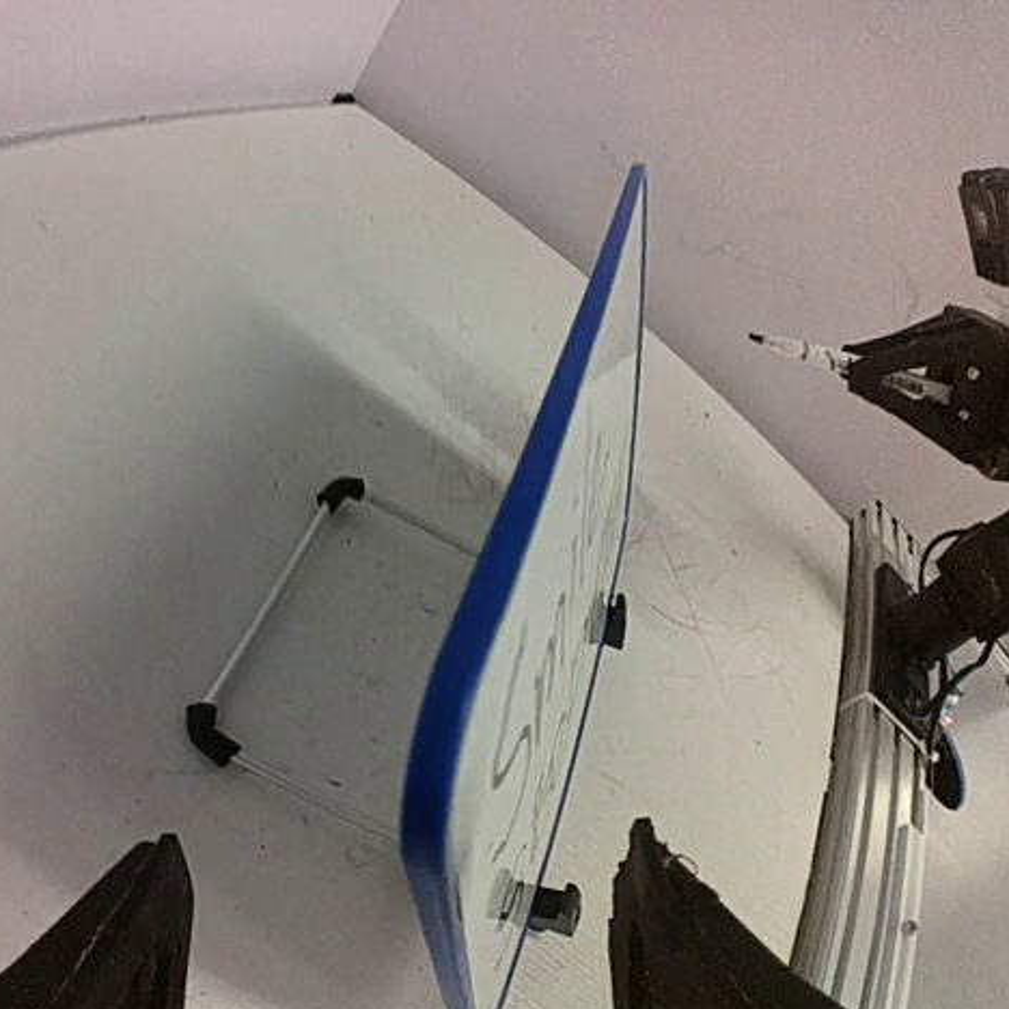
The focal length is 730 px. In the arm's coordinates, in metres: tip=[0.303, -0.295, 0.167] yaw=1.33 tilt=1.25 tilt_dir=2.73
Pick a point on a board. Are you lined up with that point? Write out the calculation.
Board: at (494, 678)
Going straight down, the gripper lands at: (408, 875)
Error right in the picture ≈ 0.001 m
Error up in the picture ≈ 0.021 m
Picture right, in the arm's axes = (cos(yaw), sin(yaw)) = (cos(1.33), sin(1.33)) = (0.238, 0.971)
Picture up, in the arm's axes = (-sin(yaw), cos(yaw)) = (-0.971, 0.238)
Move = error right × picture right + error up × picture up = 0.001 × (0.238, 0.971) + 0.021 × (-0.971, 0.238) = (-0.020, 0.006) m
Target = tip + move = (0.303, -0.295) + (-0.020, 0.006) = (0.283, -0.289) m
Distance to move = √((-0.020)² + 0.006²) = 0.021 m
Lined up (within 0.02 m)? 0.021 ≥ 0.02, so no
